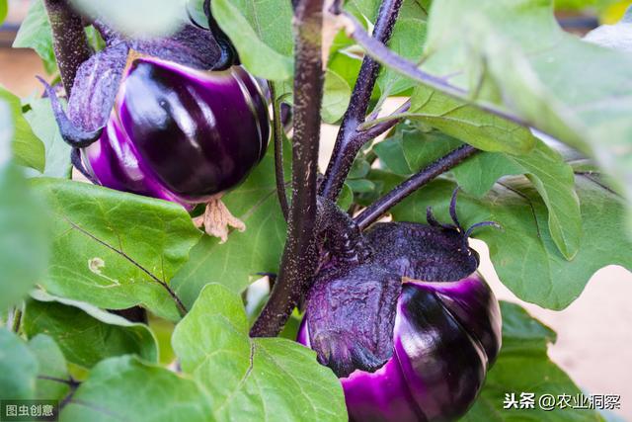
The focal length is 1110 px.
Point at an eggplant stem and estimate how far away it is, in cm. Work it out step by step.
Position in the image: (278, 152)
Endpoints: (272, 82), (285, 220)
Apparent size = √((285 − 272)² + (220 − 82)²) = 139 px
Physical size ≈ 7.9 cm
Depth = focal length × physical size / apparent size = 1110 × 7.9 / 139 = 63.1 cm
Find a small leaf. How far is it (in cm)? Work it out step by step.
Position in the image: (116, 245)
Endpoints: (33, 184), (173, 273)
Apparent size = √((173 − 33)² + (273 − 184)²) = 166 px
Physical size ≈ 8.8 cm
Depth = focal length × physical size / apparent size = 1110 × 8.8 / 166 = 58.8 cm
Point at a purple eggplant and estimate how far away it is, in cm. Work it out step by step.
Position in the image: (167, 120)
Endpoints: (46, 86), (262, 155)
Apparent size = √((262 − 46)² + (155 − 86)²) = 227 px
Physical size ≈ 11.6 cm
Depth = focal length × physical size / apparent size = 1110 × 11.6 / 227 = 56.7 cm
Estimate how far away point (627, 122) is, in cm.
42.3
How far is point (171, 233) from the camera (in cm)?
60.1
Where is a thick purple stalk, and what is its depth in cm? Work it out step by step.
Position in the image: (413, 185)
Endpoints: (355, 222), (472, 146)
Apparent size = √((472 − 355)² + (222 − 146)²) = 140 px
Physical size ≈ 8.2 cm
Depth = focal length × physical size / apparent size = 1110 × 8.2 / 140 = 65.0 cm
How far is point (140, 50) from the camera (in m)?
0.572
